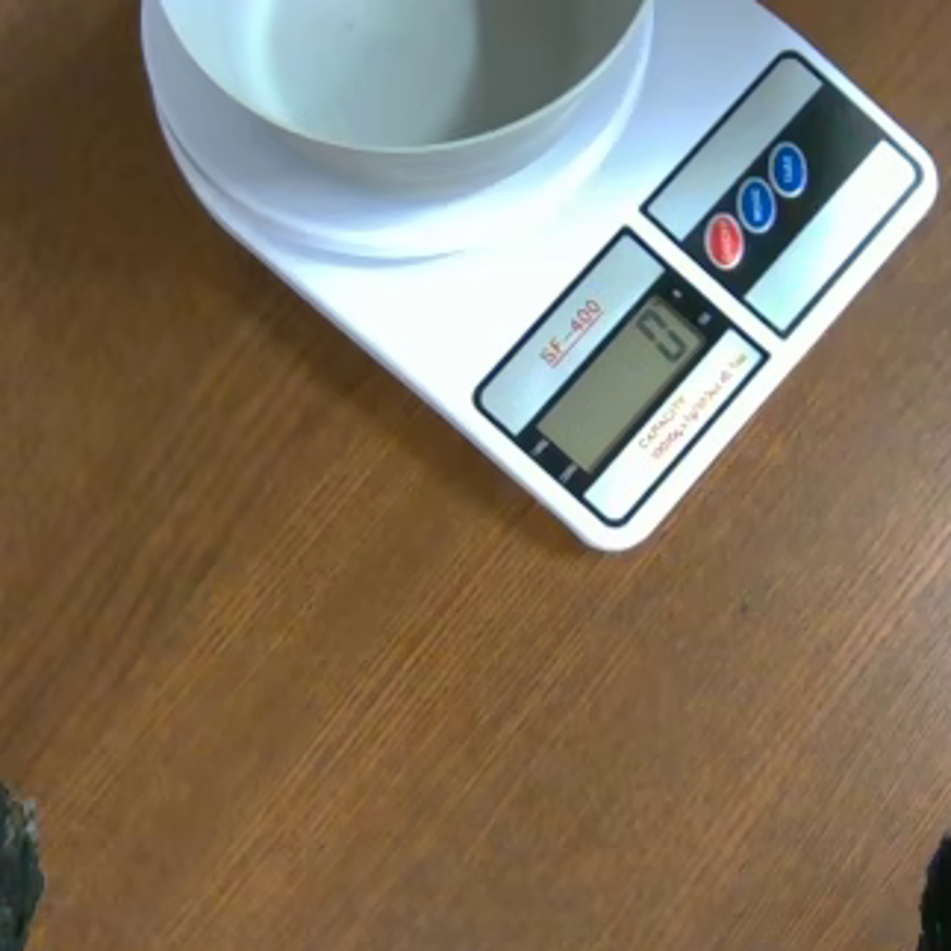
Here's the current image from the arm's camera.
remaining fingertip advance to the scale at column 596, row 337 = 0.197 meters
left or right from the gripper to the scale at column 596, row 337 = right
